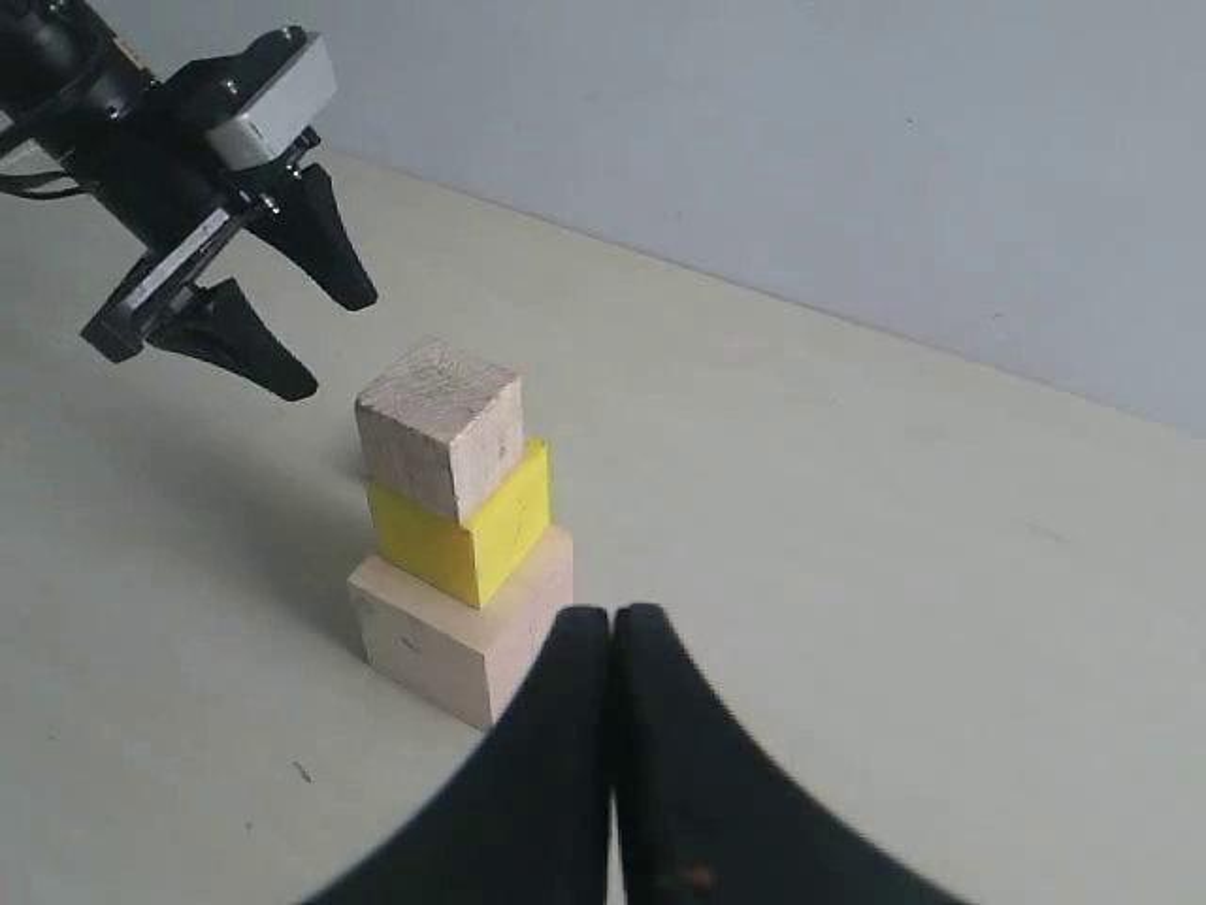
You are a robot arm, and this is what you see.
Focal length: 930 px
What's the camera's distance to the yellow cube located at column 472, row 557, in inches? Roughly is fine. It's about 16 in away.
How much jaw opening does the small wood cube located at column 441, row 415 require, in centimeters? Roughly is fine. Roughly 7 cm.
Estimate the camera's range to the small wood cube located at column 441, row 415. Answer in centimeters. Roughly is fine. Roughly 37 cm.
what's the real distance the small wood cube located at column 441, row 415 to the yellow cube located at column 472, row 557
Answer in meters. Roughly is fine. I'd say 0.07 m.
